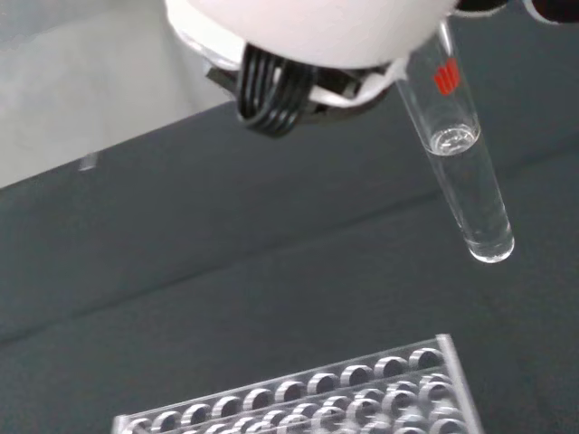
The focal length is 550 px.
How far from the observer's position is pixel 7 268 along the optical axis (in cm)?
71.2

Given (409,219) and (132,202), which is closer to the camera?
(409,219)

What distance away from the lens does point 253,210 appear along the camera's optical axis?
630 mm

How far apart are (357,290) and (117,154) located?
475 millimetres

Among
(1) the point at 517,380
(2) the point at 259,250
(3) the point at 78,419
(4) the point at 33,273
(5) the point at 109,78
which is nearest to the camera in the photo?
(1) the point at 517,380

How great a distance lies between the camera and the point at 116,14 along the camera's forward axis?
874mm

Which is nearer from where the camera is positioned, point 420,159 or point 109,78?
point 420,159

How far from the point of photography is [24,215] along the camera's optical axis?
0.787m

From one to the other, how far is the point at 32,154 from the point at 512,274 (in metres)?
0.796

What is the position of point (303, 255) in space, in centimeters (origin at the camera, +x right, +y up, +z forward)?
(1.2, -3.8, 55.6)

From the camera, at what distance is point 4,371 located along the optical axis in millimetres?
587

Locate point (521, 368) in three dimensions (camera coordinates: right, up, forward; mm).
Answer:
(167, -110, 407)

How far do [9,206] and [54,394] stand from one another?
382 millimetres

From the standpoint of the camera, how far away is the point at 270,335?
0.503 metres

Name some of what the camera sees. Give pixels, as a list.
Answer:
- test tube [461,172]

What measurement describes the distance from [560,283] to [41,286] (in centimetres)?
55.9

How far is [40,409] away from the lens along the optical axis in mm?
535

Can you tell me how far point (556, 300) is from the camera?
0.434 m
